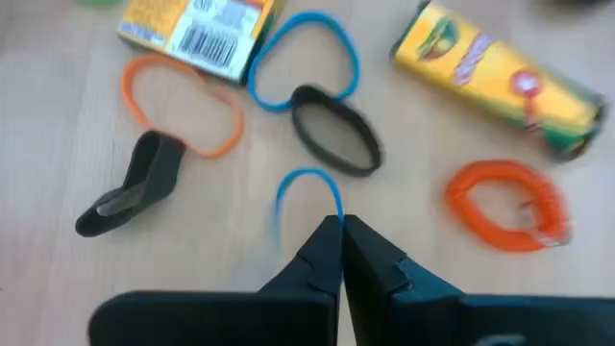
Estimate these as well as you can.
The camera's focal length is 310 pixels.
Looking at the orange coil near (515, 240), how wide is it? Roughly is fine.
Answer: roughly 0.06 metres
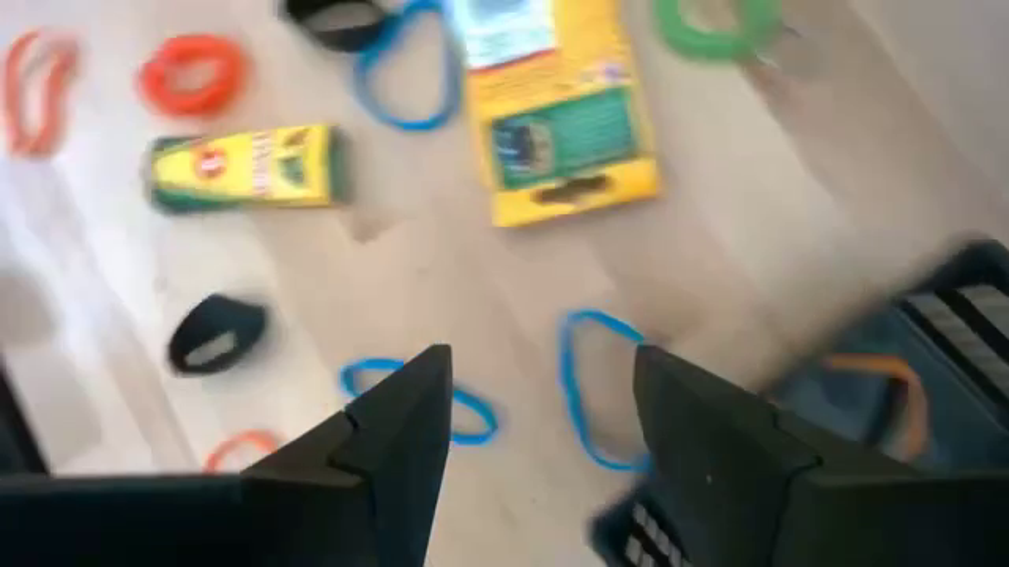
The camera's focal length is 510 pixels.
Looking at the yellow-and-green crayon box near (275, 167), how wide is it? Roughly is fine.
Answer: roughly 0.03 metres
